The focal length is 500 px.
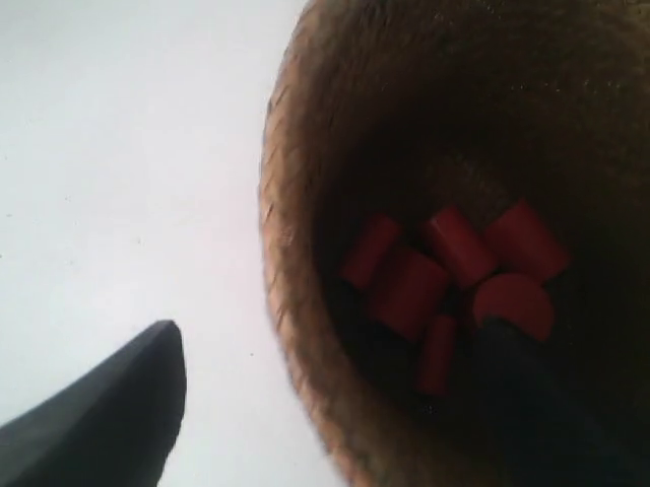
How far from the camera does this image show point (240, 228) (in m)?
0.405

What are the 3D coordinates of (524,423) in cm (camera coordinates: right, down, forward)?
(3.9, 3.8, 9.6)

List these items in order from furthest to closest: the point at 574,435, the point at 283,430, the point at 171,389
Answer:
1. the point at 283,430
2. the point at 171,389
3. the point at 574,435

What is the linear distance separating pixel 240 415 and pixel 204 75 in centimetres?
27.8

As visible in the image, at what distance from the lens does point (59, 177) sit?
1.345ft

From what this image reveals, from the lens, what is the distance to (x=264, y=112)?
427 mm

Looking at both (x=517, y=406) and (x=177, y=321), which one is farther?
(x=177, y=321)

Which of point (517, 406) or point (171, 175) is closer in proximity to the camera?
point (517, 406)

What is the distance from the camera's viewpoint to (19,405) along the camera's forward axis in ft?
1.228

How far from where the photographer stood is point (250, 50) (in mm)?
438

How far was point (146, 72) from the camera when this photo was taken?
17.00 inches

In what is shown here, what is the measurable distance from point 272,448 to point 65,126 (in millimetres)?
306

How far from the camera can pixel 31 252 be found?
0.397 m

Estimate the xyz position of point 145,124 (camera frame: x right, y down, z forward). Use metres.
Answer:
(-0.146, -0.083, 0.422)

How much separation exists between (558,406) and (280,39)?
0.412 metres

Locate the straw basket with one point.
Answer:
[289,305]

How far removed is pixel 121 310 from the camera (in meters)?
0.389

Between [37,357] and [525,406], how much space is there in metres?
0.385
